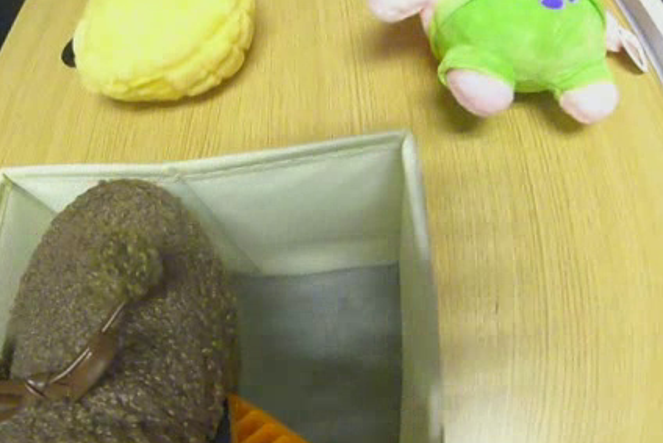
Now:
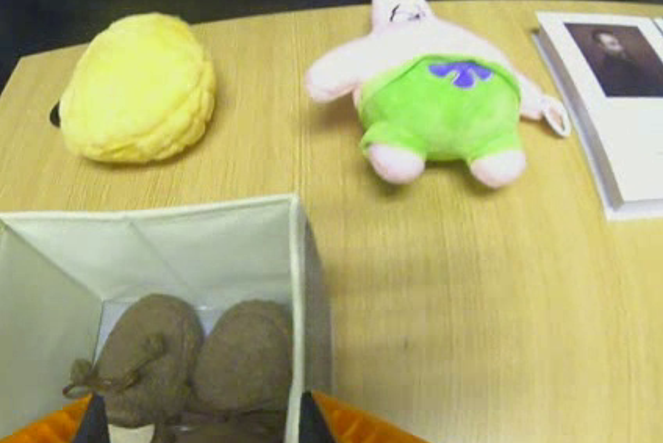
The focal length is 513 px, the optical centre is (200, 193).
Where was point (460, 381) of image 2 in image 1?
[556, 342]
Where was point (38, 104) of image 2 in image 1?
[48, 44]
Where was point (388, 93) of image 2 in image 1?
[469, 12]
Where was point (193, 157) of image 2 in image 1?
[232, 91]
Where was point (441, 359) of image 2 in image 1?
[537, 322]
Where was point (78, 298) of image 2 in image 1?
hidden
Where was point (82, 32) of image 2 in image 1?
out of view
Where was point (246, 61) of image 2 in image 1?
out of view
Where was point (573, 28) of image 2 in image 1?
out of view
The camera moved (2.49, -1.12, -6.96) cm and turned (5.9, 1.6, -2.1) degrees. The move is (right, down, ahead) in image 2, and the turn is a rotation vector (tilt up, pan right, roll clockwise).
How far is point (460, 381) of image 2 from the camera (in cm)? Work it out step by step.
In image 1: (556, 342)
Lens distortion: too large to triangulate
Depth ~ 31.4 cm
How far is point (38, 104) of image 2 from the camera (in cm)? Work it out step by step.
In image 1: (48, 44)
Lens distortion: too large to triangulate
Depth ~ 66.6 cm
